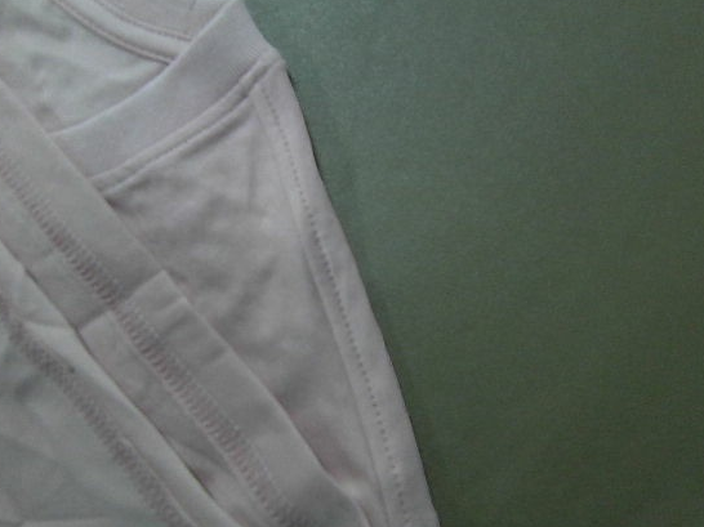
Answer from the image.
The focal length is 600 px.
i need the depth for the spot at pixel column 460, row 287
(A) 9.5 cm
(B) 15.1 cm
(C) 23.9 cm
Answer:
(B)
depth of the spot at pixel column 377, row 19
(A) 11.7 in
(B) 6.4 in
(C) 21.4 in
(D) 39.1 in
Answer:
(B)
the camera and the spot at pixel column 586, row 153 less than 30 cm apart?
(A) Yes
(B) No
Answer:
(A)
